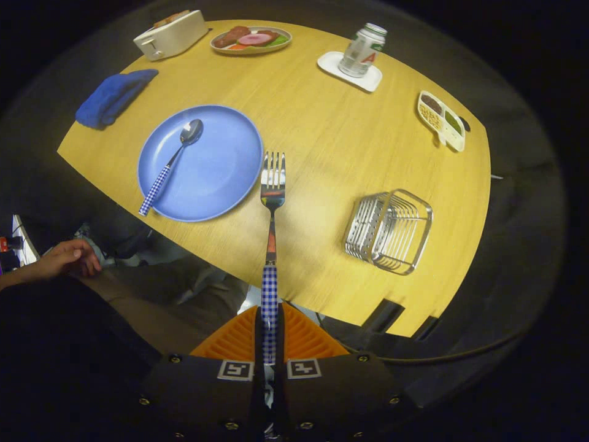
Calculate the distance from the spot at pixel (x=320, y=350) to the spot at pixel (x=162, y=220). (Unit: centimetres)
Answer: About 30.6 centimetres apart.
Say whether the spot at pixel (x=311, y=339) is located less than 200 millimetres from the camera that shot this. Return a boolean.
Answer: True
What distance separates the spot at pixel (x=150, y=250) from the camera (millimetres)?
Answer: About 830 millimetres.
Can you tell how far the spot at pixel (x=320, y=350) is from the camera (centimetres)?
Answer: I'd say 7.9 centimetres.
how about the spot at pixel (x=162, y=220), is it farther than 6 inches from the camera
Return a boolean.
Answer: True
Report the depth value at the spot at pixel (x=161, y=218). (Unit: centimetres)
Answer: 27.3 centimetres or so.
